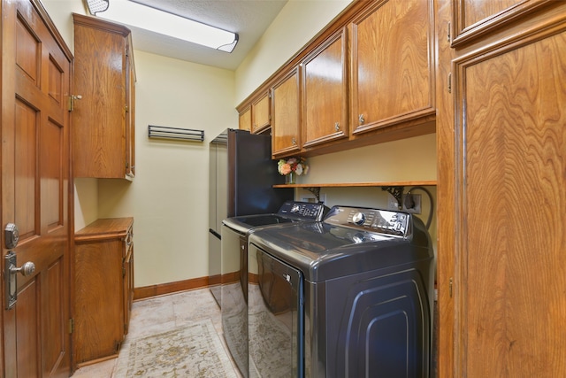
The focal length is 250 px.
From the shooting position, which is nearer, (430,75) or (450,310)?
(450,310)

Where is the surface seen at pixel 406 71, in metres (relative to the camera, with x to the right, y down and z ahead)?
(0.57, -0.55, 1.17)

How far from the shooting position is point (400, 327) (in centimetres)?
110

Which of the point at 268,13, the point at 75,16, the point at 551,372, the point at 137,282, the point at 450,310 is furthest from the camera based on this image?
the point at 137,282

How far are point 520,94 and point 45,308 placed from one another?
7.16ft

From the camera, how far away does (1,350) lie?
845mm

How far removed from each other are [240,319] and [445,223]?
1379 mm

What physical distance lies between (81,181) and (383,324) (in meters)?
2.40

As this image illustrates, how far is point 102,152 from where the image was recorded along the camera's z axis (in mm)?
1922

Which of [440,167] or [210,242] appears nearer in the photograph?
[440,167]

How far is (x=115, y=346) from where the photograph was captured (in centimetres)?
192

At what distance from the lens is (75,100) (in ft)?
5.91

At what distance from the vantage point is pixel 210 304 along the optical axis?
277cm

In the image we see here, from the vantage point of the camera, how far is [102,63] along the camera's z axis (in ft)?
6.28

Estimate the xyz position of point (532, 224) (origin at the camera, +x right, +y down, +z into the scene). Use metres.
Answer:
(0.63, 0.09, 0.63)

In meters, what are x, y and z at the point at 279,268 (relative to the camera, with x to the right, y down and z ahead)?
(-0.02, 0.36, 1.13)

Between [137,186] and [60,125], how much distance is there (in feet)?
4.62

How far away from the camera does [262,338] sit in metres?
1.35

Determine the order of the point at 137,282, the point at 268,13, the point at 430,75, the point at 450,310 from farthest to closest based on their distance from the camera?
the point at 137,282
the point at 268,13
the point at 430,75
the point at 450,310

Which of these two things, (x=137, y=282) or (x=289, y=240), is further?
(x=137, y=282)

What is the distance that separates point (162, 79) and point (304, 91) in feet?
6.70

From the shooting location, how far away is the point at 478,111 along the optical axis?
2.43 feet

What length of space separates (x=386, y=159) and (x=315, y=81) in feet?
2.44
